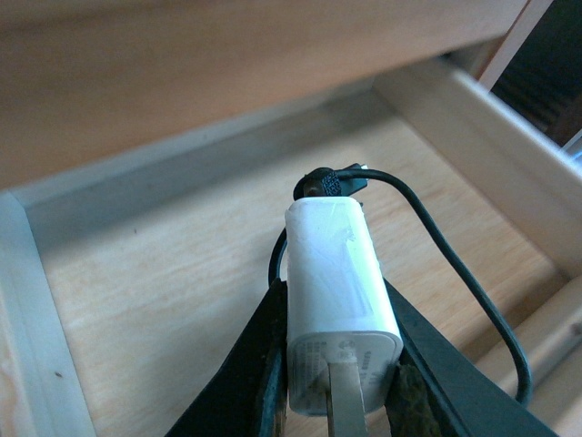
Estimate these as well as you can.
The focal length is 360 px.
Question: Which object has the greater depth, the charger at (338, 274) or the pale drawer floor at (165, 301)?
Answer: The pale drawer floor, by depth.

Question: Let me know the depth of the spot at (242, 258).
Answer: Depth: 27.4 centimeters.

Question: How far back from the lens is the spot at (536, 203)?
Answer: Its depth is about 28.2 centimeters.

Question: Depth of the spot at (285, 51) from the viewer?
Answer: Around 18.1 centimeters.

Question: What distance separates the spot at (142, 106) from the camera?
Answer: 15.6 centimeters or so.

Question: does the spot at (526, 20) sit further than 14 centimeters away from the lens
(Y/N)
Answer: Y

